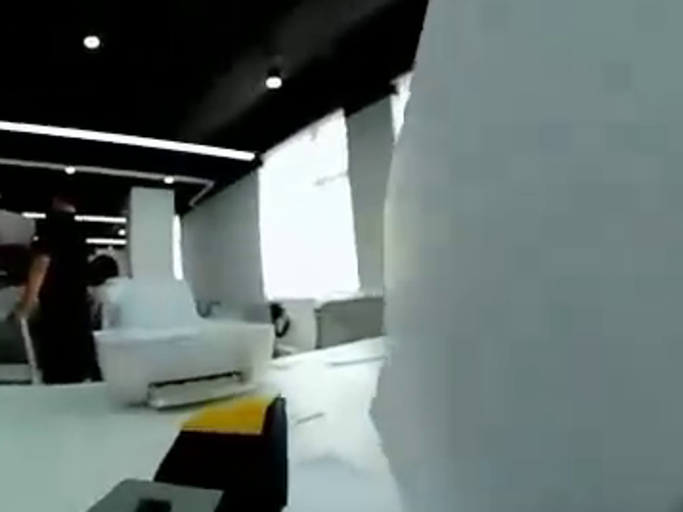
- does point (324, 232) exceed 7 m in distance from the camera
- no
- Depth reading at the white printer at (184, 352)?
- approx. 0.84 m
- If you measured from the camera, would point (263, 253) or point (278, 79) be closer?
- point (278, 79)
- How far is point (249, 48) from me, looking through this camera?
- approx. 2.92 m
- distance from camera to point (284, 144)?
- approx. 4.57 m
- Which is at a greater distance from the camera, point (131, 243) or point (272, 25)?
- point (131, 243)
